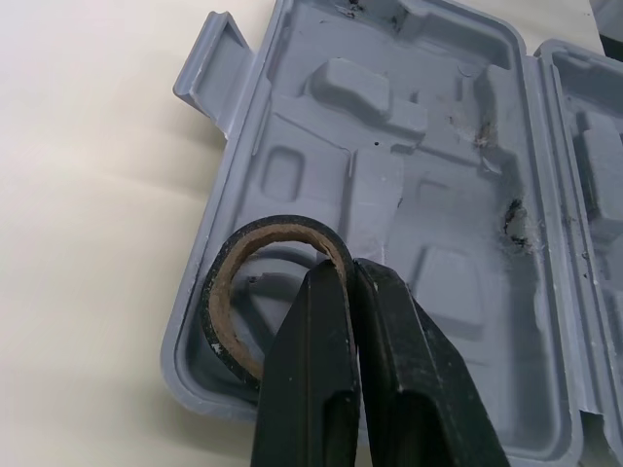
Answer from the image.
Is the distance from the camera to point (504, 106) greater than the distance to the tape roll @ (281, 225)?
Yes.
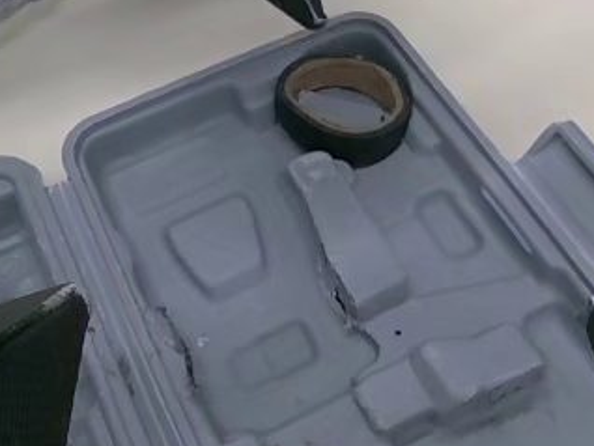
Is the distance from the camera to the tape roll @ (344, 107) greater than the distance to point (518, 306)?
Yes.
